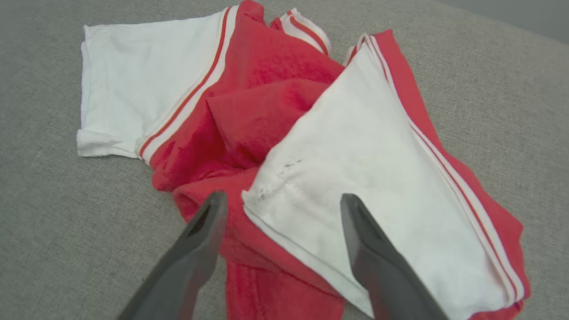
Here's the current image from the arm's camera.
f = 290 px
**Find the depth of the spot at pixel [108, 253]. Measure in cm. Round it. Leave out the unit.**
16

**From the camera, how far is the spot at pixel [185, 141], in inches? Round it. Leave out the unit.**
6

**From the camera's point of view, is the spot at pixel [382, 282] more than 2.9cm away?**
yes

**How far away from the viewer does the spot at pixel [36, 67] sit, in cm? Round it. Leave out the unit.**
22

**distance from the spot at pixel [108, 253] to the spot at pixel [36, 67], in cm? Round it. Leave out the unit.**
18

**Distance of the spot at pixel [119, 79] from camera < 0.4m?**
yes

